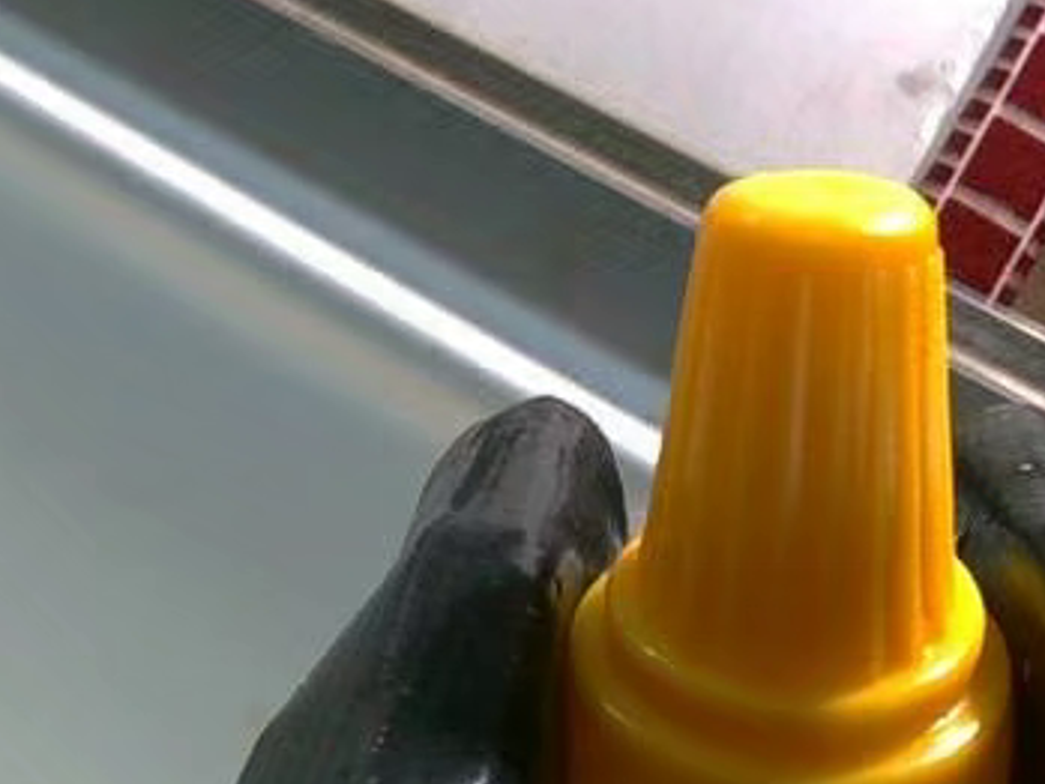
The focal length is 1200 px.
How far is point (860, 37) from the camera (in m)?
0.720
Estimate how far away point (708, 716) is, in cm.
6.6
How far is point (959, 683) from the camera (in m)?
0.068
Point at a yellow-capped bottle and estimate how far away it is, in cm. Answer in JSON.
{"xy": [791, 653], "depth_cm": 6.5}
